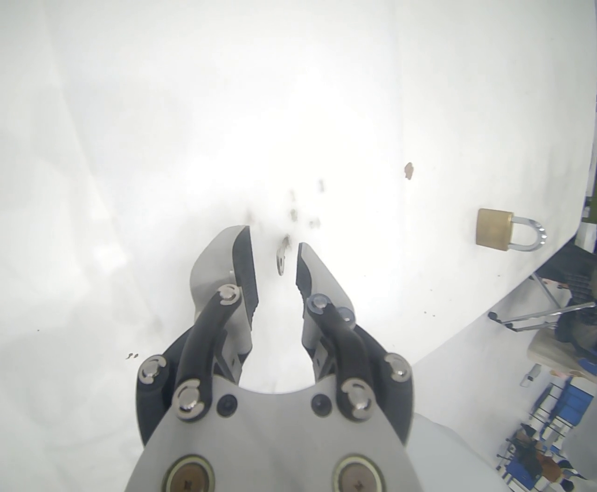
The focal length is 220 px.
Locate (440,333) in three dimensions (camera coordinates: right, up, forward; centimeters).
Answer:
(21.1, -11.3, 28.7)

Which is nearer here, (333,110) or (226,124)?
(226,124)

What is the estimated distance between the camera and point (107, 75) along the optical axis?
98mm

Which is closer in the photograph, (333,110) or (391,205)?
(333,110)

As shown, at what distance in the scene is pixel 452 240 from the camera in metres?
0.24

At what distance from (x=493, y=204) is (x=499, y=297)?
174mm

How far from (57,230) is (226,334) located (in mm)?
105

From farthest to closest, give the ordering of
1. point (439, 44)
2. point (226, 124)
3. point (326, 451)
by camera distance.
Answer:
point (439, 44)
point (226, 124)
point (326, 451)

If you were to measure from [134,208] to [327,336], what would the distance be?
116mm

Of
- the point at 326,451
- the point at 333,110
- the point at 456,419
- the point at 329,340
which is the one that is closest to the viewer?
the point at 326,451

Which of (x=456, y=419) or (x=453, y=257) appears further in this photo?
(x=456, y=419)

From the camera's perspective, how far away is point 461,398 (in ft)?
6.89

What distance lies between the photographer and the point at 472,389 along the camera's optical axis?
214.8 cm

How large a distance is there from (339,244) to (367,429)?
137mm

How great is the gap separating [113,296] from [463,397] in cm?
315.6

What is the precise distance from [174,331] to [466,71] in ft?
1.07

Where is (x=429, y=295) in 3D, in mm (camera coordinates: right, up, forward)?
(171, -55, 253)

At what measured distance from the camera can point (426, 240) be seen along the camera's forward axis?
8.85 inches

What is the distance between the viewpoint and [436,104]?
0.604 ft

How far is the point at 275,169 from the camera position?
0.14 meters

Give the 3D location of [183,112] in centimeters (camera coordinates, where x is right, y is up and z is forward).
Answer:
(-5.2, 7.2, 11.5)

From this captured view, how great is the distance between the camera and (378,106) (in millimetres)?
160

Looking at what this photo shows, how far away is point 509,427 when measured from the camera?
3.10 m
